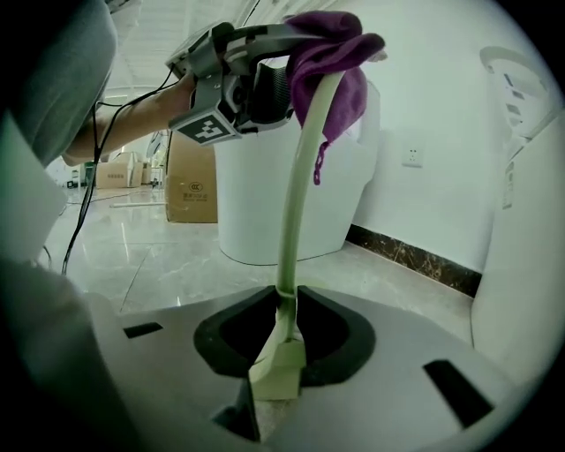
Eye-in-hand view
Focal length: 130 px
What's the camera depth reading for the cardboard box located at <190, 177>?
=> About 48.6cm.
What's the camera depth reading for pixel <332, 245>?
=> About 48.3cm.
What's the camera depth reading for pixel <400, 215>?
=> About 44.5cm.
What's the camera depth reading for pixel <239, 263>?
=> About 34.1cm.
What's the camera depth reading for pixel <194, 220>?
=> About 55.6cm.
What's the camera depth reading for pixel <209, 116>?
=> About 9.2cm.
